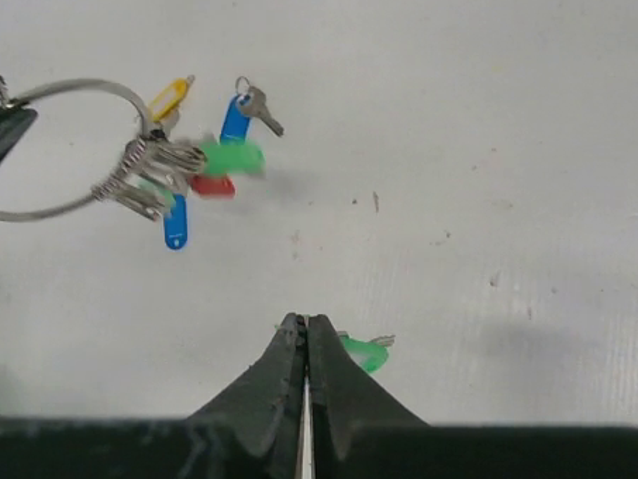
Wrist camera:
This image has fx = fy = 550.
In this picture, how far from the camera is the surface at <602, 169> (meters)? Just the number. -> 0.336
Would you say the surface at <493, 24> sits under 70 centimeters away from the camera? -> Yes
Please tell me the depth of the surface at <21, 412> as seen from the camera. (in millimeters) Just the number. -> 515
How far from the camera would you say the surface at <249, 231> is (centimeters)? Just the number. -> 43.5
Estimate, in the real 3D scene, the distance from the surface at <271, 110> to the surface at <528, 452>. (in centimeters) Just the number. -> 42.9
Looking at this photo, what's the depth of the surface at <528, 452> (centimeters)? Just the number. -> 3.3
